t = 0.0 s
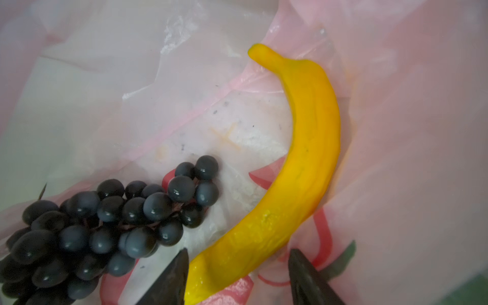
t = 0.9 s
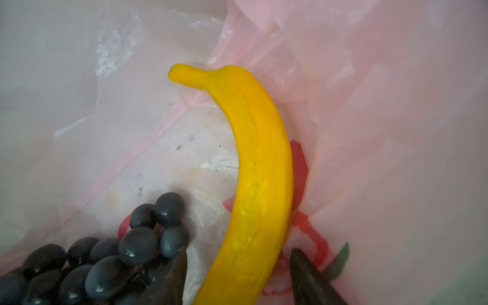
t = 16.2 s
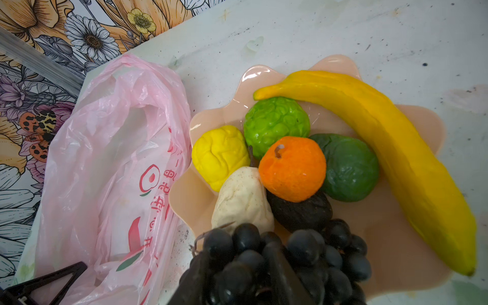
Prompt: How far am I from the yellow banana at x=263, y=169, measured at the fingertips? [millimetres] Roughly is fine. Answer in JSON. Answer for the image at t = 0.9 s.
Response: {"estimate_mm": 50}

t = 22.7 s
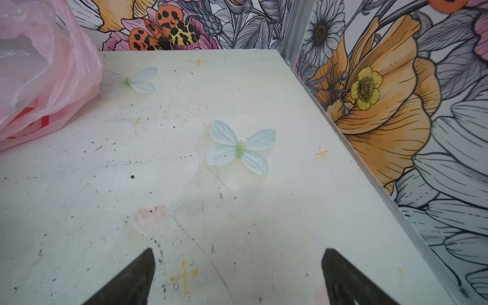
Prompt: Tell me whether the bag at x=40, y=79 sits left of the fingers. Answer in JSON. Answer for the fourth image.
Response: {"estimate": true}

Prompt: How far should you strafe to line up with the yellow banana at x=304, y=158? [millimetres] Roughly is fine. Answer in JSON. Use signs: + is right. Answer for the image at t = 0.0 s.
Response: {"right_mm": 39}

